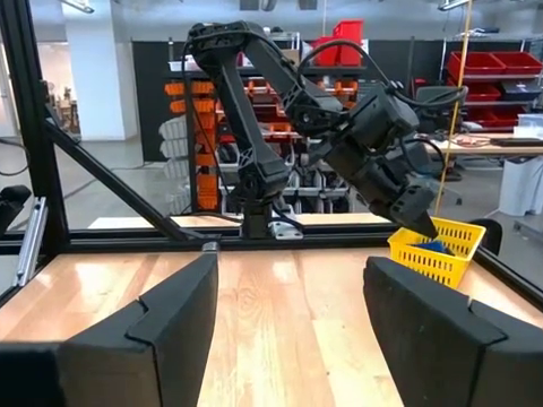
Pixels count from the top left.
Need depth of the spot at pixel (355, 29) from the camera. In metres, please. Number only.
2.104
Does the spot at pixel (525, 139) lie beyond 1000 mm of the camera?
yep
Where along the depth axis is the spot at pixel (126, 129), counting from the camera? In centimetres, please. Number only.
477.5
